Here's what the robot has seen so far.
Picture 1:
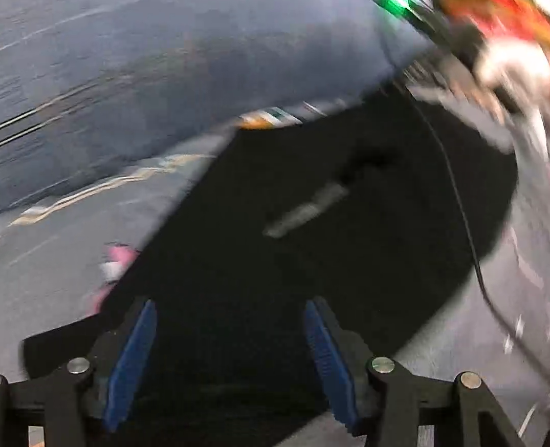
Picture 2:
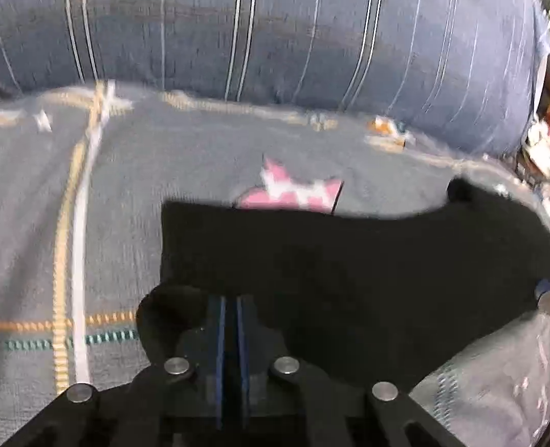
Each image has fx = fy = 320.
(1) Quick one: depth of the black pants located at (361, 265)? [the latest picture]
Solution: 194 mm
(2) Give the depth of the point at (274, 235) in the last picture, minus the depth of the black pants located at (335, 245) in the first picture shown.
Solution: -38 mm
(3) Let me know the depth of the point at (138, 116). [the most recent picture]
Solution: 230 mm
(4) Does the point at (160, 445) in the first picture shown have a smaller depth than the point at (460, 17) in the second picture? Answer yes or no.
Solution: yes
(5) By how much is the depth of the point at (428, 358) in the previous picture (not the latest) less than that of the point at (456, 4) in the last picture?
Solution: 156 mm
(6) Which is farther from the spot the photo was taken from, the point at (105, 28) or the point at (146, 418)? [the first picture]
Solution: the point at (105, 28)
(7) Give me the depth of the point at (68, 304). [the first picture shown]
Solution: 176 mm
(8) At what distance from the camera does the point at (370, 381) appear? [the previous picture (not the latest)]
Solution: 74 mm
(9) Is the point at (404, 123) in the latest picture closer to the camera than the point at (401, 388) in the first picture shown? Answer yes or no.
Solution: no
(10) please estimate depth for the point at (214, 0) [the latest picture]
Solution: 234 mm
